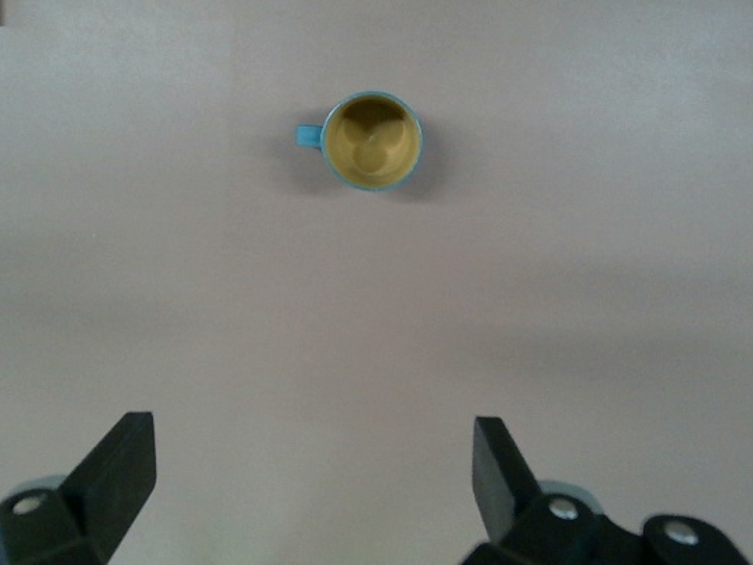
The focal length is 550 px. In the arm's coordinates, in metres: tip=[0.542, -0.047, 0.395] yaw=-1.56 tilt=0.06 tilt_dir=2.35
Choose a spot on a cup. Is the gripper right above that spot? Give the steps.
Cup: pixel (368, 139)
Going straight down, the gripper lands at: (357, 226)
Offset right in the picture ~ 0.012 m
Offset up in the picture ~ 0.087 m
Picture right, in the arm's axes = (cos(yaw), sin(yaw)) = (cos(-1.56), sin(-1.56)) = (0.011, -1.000)
Picture up, in the arm's axes = (-sin(yaw), cos(yaw)) = (1.000, 0.011)
Move = offset right * picture right + offset up * picture up = 0.012 * (0.011, -1.000) + 0.087 * (1.000, 0.011) = (0.087, -0.011) m
Target = tip + move = (0.542, -0.047) + (0.087, -0.011) = (0.629, -0.058) m
Length of the move = sqrt(0.087**2 + (-0.011)**2) = 0.088 m
Lined up (within 0.02 m)? 0.088 >= 0.02, so no
